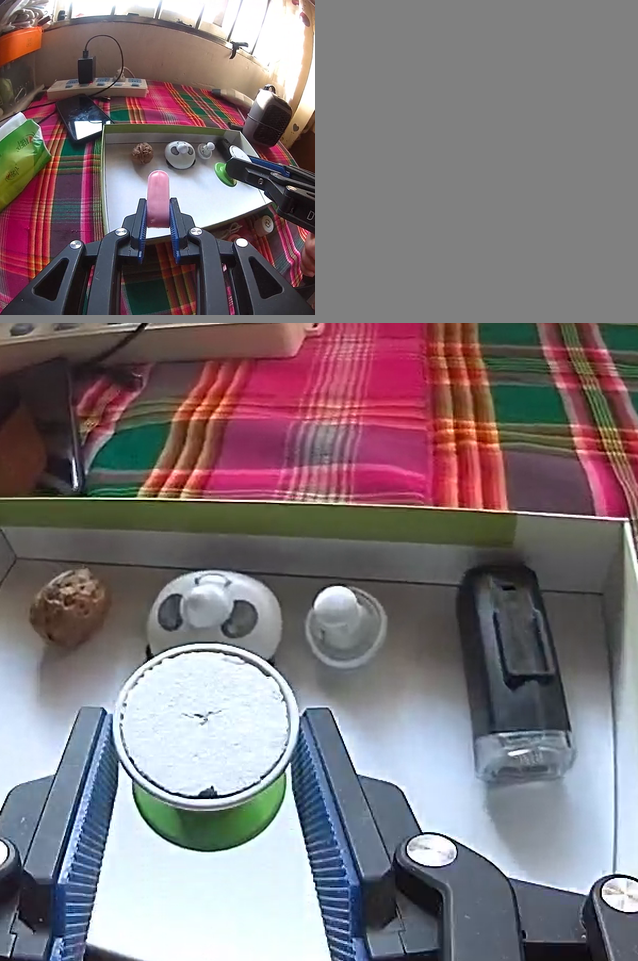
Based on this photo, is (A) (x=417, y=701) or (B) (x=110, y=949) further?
(A) (x=417, y=701)

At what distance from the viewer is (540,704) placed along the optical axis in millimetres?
172

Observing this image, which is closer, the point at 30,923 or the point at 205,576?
the point at 30,923

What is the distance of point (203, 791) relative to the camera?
109mm

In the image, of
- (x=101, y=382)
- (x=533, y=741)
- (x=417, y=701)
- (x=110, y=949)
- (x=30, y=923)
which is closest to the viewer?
(x=30, y=923)

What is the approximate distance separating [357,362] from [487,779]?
245mm

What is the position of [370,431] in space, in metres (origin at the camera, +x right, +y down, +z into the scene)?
(0.026, -0.094, 0.287)

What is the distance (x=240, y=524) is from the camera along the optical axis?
0.220 meters

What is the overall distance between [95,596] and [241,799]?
13.3cm

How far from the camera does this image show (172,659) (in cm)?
12.4

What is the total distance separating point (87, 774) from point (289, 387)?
10.76 inches

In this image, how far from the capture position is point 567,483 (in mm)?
254

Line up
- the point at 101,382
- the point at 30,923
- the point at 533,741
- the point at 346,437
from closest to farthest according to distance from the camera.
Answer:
the point at 30,923 < the point at 533,741 < the point at 346,437 < the point at 101,382

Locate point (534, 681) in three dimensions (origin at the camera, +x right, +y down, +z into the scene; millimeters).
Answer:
(60, 12, 176)

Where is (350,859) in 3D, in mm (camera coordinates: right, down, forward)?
(5, 29, 84)

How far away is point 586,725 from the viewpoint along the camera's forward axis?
0.188m

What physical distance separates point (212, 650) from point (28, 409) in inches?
11.00

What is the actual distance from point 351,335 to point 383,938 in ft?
1.154

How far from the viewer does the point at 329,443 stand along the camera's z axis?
10.99 inches

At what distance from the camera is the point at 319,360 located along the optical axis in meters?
0.340

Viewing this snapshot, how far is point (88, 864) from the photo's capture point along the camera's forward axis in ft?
0.289

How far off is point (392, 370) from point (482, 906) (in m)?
0.305

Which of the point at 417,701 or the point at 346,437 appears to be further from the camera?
the point at 346,437
